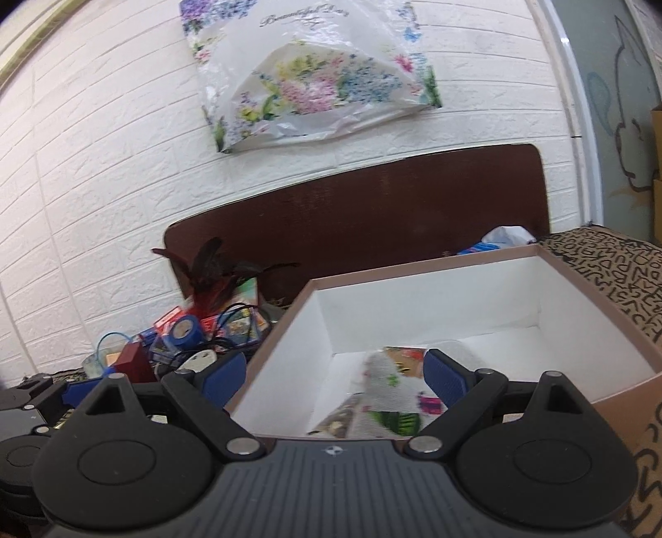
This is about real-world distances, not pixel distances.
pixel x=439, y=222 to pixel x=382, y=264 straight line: 14.6 centimetres
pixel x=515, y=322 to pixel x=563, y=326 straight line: 9.7 centimetres
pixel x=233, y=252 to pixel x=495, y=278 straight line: 45.6 centimetres
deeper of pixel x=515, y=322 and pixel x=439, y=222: Pixel x=439, y=222
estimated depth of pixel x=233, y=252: 56.9 centimetres
